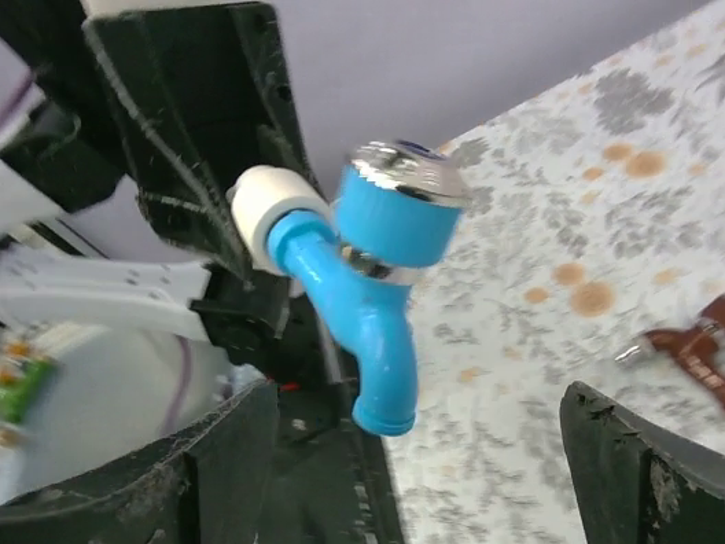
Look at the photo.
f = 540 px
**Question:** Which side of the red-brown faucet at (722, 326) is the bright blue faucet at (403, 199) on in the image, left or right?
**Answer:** Left.

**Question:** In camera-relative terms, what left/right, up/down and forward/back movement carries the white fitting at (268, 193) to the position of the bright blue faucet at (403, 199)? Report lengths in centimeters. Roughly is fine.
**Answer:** 6 cm right, then 2 cm down, then 7 cm back.

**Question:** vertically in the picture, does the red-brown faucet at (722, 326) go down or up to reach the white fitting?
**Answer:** Up.

